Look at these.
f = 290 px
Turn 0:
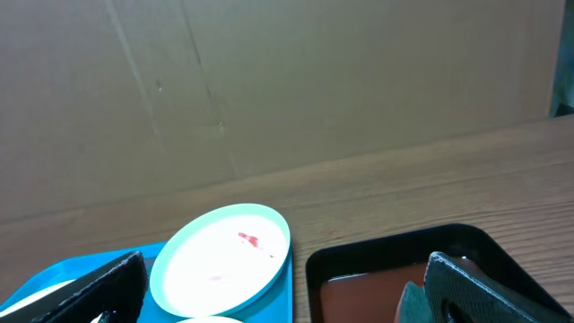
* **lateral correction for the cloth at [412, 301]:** Right
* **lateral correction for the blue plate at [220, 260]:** Left
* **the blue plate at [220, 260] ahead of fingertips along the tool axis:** 9.0 inches
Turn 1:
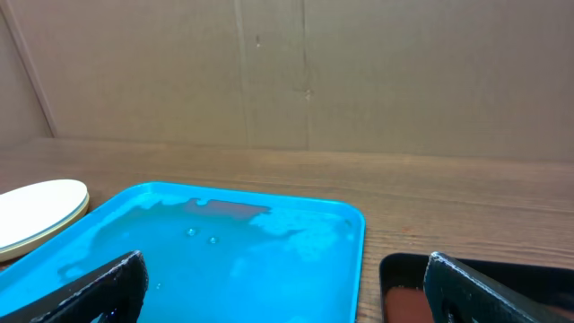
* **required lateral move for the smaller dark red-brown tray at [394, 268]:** Right
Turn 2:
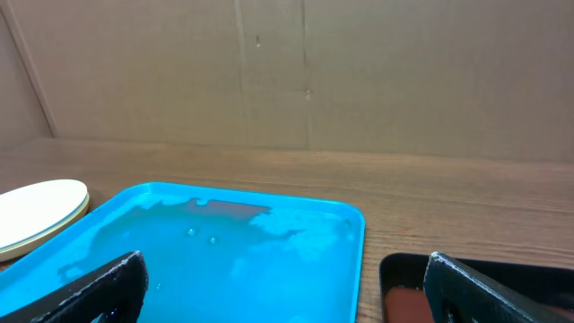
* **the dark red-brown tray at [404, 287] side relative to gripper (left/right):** Right
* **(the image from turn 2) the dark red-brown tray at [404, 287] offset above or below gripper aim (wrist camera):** 6.8 inches down
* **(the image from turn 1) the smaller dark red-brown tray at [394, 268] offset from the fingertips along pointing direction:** 6.0 inches
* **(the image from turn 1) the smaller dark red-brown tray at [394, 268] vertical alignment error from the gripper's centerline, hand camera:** 6.0 inches down
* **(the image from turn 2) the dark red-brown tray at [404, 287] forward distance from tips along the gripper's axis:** 5.8 inches
